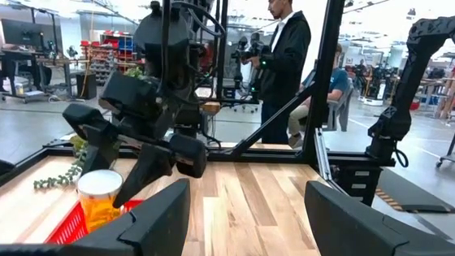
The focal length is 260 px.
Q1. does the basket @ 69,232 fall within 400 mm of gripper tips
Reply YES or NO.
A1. YES

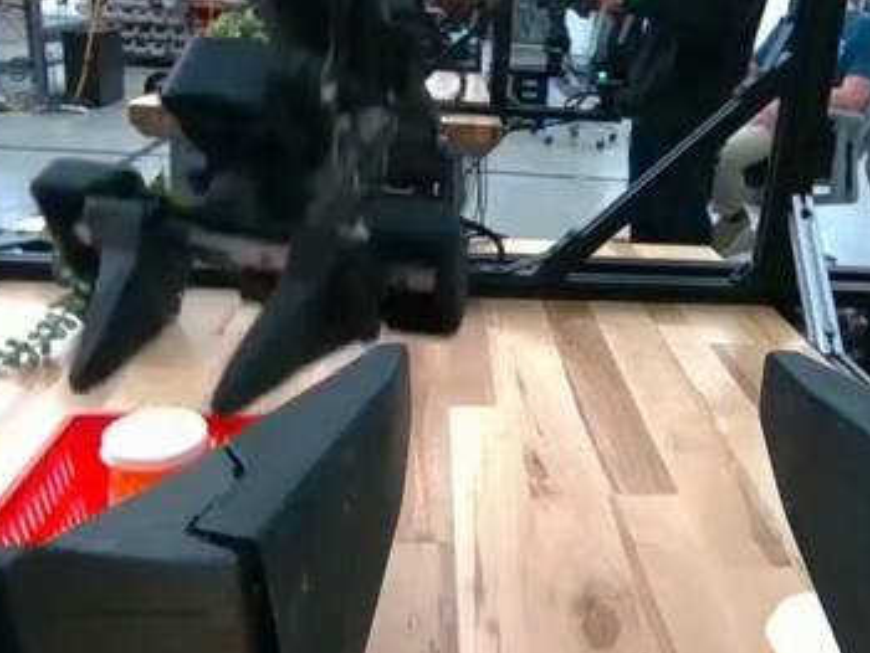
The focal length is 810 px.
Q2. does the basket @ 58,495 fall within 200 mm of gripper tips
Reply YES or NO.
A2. NO

